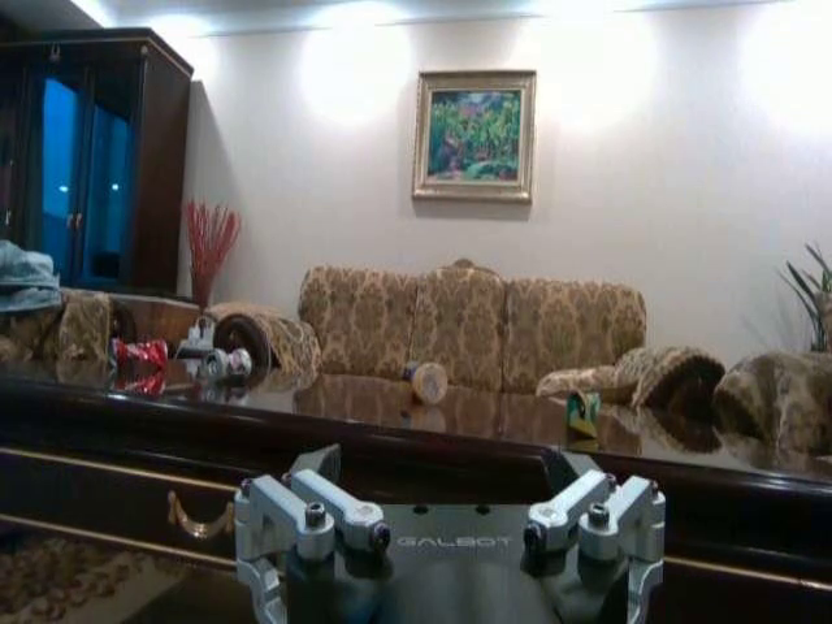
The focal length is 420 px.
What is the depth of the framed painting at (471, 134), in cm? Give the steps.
True size ~ 75.3 cm
Edge pixels: (416, 132), (533, 137)
Size in the image = sqrt((533 - 416)**2 + (137 - 132)**2) = 117 px
Depth = focal length * true size / size in the image = 420 * 75.3 / 117 = 270.3 cm
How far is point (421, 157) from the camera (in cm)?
277.8
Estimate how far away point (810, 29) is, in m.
2.379
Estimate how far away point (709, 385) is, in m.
1.550
